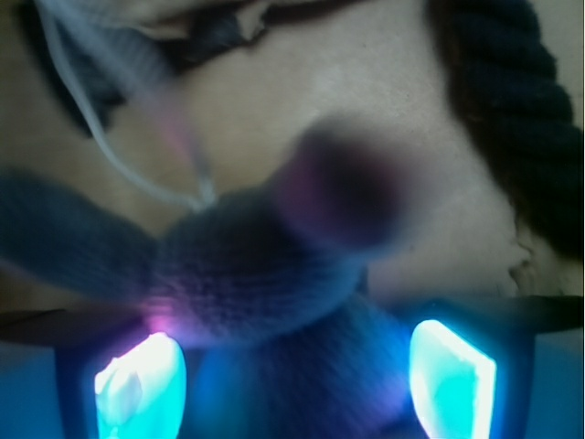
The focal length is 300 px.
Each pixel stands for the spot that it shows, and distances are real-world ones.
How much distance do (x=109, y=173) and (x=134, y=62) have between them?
0.102 ft

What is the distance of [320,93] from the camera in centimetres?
7.3

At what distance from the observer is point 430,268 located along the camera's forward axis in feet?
0.23

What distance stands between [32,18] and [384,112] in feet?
0.32

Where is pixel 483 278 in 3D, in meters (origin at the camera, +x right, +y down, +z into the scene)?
(0.048, 0.013, 0.069)

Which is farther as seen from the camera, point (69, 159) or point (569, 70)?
point (69, 159)

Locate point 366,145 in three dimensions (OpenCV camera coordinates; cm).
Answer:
(2.1, -1.9, 7.2)

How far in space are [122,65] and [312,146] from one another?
5.5cm

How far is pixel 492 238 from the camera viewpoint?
6.8 cm

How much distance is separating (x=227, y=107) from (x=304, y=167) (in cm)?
2.6

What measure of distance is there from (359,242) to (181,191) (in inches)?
1.89

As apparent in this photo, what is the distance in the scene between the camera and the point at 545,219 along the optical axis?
0.06 metres

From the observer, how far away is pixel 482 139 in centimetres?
6.7

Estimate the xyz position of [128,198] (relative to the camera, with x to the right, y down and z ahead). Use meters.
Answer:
(-0.042, -0.007, 0.084)

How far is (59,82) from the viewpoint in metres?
0.08

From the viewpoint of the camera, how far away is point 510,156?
0.204ft

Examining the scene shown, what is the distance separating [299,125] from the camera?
0.244 ft

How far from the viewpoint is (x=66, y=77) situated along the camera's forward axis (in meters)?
0.08

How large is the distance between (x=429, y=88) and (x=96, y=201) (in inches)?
3.67
